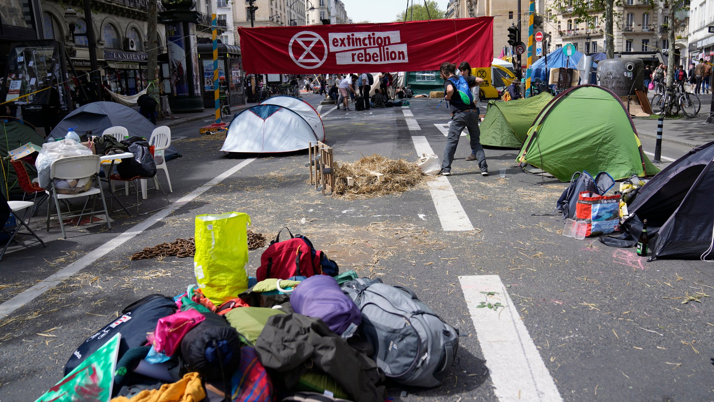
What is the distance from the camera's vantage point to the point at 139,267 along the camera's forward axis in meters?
5.37

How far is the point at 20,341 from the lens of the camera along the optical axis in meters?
3.91

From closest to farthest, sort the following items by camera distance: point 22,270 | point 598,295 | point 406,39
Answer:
1. point 598,295
2. point 22,270
3. point 406,39

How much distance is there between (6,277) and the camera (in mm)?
5305

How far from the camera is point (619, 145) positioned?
8.05 meters

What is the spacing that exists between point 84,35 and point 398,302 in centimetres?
3234

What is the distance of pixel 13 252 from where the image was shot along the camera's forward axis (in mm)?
6156

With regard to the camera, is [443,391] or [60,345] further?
[60,345]

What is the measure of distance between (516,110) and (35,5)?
16.8 m

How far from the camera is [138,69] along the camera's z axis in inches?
1330

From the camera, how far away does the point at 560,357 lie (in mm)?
3387

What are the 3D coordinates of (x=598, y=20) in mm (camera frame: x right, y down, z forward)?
(32243, -24037, 69250)

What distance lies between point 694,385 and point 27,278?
18.9 feet

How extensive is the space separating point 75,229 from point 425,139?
9.51 meters

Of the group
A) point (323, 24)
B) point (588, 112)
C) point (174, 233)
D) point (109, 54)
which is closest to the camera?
point (174, 233)

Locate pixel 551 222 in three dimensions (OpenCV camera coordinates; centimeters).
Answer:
(238, 26, 636)

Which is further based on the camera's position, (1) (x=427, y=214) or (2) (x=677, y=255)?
(1) (x=427, y=214)

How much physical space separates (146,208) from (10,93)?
28.7ft

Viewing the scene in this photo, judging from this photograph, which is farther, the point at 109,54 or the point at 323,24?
the point at 109,54

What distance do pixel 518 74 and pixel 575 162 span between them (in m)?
17.0

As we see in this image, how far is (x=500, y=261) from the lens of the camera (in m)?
5.14

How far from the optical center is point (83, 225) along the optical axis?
23.5 feet

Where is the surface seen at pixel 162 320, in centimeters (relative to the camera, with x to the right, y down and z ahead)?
(-111, 68, 296)
